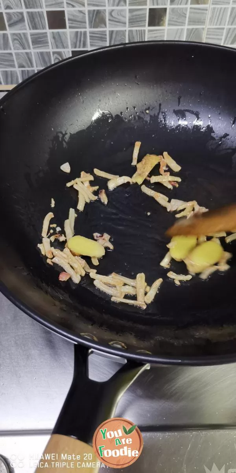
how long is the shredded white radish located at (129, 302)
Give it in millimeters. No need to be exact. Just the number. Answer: 43
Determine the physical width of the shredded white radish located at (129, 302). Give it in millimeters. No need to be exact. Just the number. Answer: 6
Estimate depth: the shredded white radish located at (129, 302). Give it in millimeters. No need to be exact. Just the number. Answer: 590
